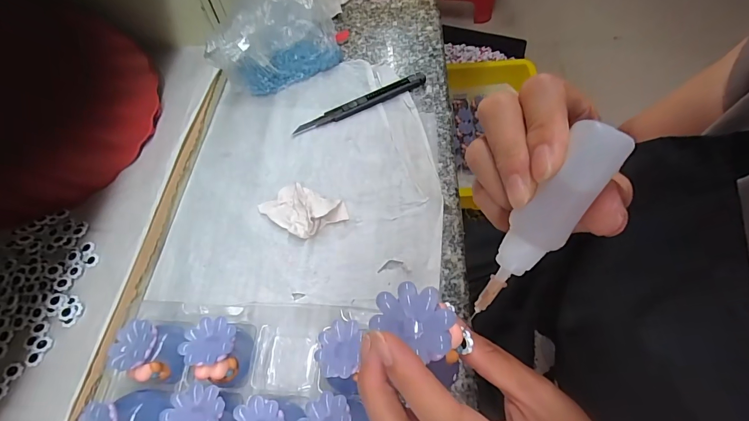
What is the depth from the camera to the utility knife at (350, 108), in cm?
41.0
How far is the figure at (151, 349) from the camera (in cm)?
26.6
